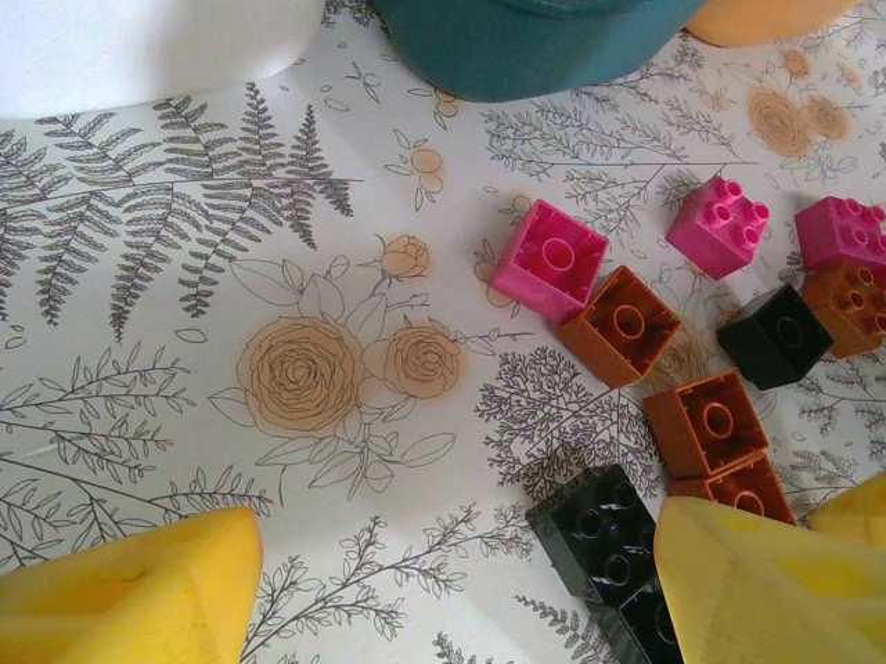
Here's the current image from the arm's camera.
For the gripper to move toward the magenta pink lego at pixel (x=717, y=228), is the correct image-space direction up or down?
up
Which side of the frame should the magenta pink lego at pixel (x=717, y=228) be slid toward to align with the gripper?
left
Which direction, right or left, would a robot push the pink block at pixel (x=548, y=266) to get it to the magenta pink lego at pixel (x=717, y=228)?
right
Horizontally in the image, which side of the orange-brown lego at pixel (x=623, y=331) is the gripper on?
left
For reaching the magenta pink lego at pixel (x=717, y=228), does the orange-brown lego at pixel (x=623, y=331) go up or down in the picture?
up
